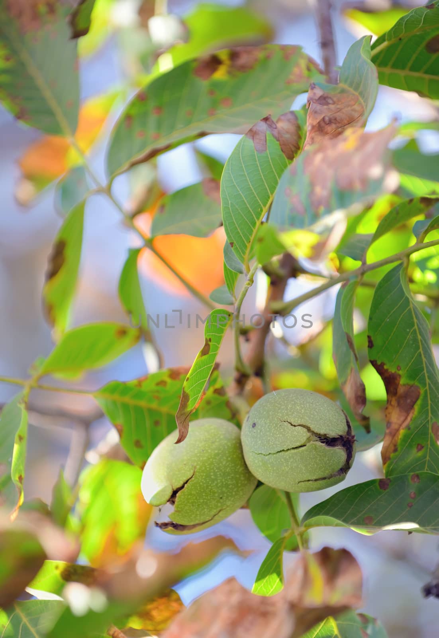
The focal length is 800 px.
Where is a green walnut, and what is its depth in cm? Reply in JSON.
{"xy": [198, 476], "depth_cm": 29.0}
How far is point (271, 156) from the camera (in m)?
0.262
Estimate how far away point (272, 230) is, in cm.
22.7
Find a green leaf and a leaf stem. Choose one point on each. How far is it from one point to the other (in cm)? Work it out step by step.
Green leaf: pixel (212, 98), depth: about 34.7 cm
Leaf stem: pixel (136, 230), depth: about 36.5 cm
Gap in the image plane: about 6.5 cm
Depth gap = 36.5 - 34.7 = 1.8 cm
Straight-line distance = sqrt(gap in the image plane^2 + depth gap^2) = sqrt(6.5^2 + 1.8^2) = 6.7 cm
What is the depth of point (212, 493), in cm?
29.1
